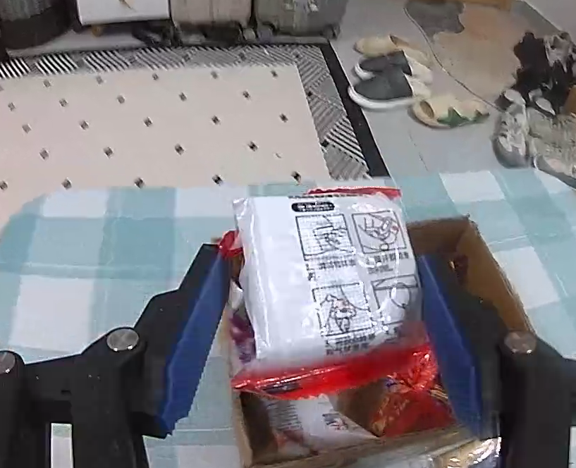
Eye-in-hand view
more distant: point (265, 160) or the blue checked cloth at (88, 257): Point (265, 160)
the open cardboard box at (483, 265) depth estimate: 0.325 m
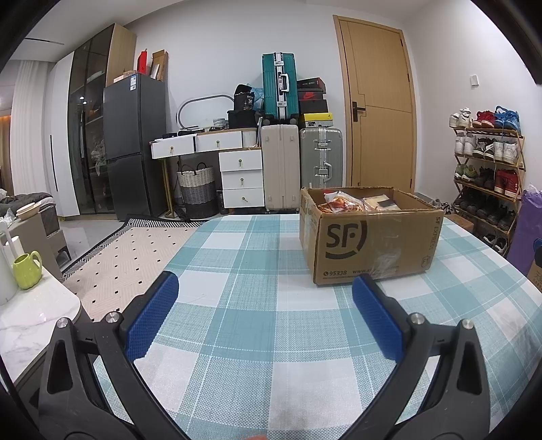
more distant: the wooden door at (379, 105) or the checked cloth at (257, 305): The wooden door
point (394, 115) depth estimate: 1.923 m
